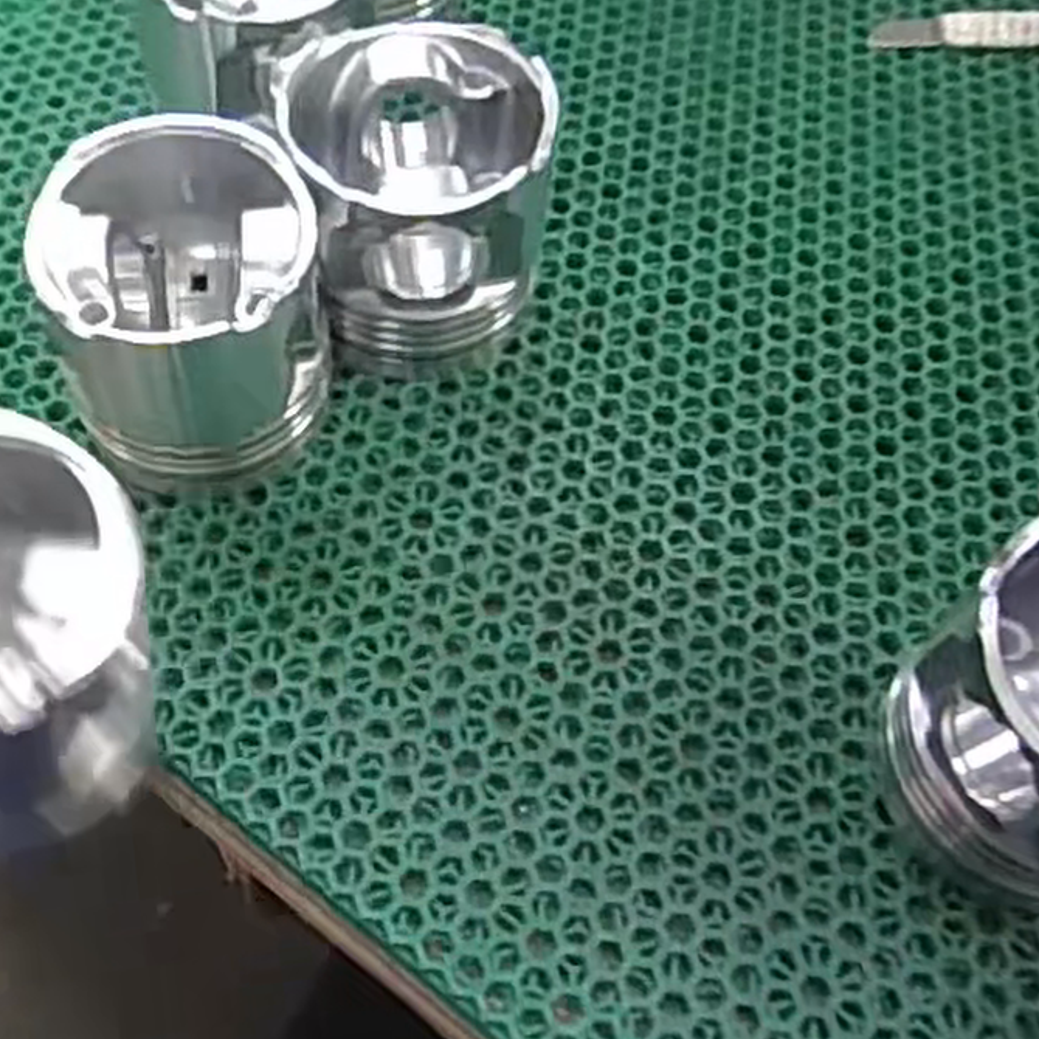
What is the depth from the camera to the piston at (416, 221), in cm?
45.1
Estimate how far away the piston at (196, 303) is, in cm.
42.6
